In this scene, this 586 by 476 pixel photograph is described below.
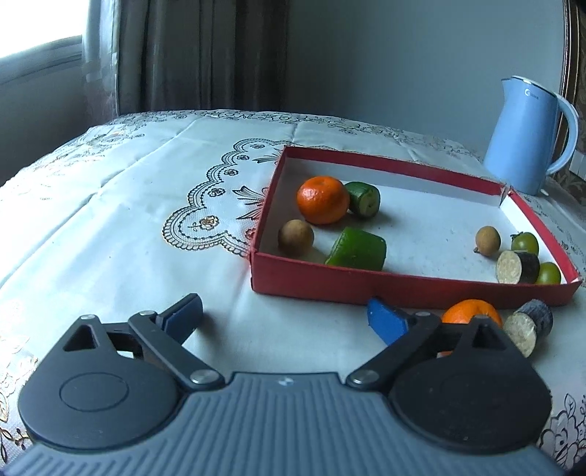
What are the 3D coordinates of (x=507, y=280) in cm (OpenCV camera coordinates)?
(18.6, 4.0, 17.0)

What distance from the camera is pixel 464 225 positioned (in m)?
0.249

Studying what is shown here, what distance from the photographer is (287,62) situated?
3.689 feet

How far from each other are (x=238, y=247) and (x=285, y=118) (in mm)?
417

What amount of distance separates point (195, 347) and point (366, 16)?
1.276 metres

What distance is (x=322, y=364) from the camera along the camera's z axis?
130 millimetres

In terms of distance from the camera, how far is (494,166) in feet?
1.391

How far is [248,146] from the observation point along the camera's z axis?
0.388m

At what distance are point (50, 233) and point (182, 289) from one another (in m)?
0.170

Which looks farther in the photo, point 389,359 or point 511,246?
point 511,246

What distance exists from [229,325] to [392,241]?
14.8 cm

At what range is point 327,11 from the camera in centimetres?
91.1

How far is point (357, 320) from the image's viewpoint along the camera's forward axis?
0.506 feet

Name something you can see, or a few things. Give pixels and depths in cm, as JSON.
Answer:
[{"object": "tabletop", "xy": [128, 205], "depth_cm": 23.9}, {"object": "tangerine", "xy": [322, 200], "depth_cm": 21.3}]

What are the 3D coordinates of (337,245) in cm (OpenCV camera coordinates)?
(3.2, 0.8, 17.0)

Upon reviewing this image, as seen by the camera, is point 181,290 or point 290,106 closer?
point 181,290

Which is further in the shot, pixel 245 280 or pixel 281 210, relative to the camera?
pixel 281 210

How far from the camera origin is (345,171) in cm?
29.7
